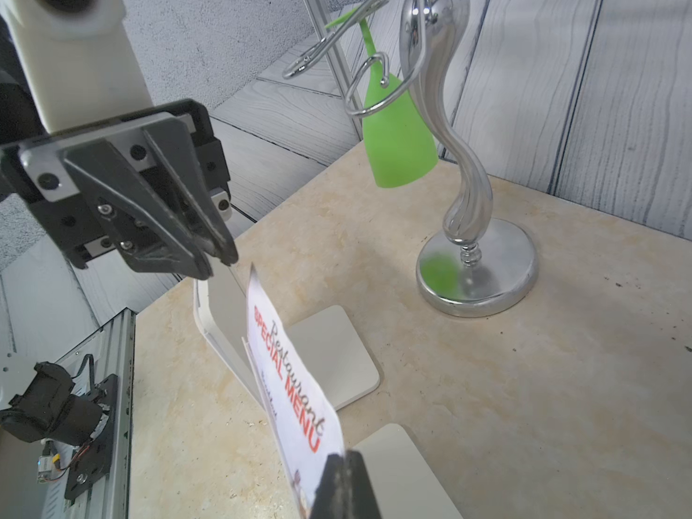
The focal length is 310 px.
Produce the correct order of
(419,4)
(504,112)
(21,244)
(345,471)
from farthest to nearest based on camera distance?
(21,244) → (504,112) → (419,4) → (345,471)

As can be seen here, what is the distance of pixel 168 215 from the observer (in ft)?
0.443

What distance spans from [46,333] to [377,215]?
758 millimetres

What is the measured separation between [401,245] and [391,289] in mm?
80

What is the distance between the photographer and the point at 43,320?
670 millimetres

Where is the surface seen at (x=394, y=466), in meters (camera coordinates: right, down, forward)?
(0.047, 0.189, 0.296)

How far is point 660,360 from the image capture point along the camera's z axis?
0.270 meters

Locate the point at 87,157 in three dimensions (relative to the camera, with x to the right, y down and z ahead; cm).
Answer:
(-11.3, -4.1, 14.1)

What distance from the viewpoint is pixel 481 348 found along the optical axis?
0.343m

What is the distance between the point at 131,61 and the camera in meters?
0.161

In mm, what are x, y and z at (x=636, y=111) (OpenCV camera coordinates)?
(294, -139, 326)

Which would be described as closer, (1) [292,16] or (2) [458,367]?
(2) [458,367]

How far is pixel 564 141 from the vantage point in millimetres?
405

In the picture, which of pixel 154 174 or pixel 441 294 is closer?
pixel 154 174

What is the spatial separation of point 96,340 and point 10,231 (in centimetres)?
25.2

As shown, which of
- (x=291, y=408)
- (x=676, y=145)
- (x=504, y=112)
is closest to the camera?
(x=291, y=408)

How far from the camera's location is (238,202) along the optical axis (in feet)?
2.524

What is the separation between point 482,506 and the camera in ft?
0.832

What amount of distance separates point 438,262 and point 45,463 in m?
0.693

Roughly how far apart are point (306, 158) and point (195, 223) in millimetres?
675

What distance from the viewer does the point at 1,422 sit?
41.5cm

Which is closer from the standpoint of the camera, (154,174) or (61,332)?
(154,174)

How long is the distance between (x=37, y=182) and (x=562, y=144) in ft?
1.652
